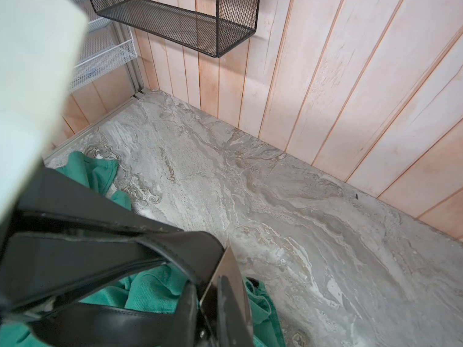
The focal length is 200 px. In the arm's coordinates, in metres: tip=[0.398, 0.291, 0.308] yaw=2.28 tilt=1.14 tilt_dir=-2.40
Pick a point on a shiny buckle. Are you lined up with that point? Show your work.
Shiny buckle: at (225, 277)
Spot straight below the gripper: (221, 332)
Error right in the image: about 0.008 m
Error up in the image: about 0.003 m
Image right, in the arm's axes = (cos(yaw), sin(yaw)) = (cos(2.28), sin(2.28)) = (-0.651, 0.759)
Image up, in the arm's axes = (-sin(yaw), cos(yaw)) = (-0.759, -0.651)
Move = error right * image right + error up * image up = 0.008 * (-0.651, 0.759) + 0.003 * (-0.759, -0.651) = (-0.007, 0.004) m
New position = tip + move = (0.398, 0.291) + (-0.007, 0.004) = (0.391, 0.295) m
Distance to move = sqrt((-0.007)^2 + 0.004^2) = 0.008 m
Lined up (within 0.02 m)? 0.008 < 0.02, so yes
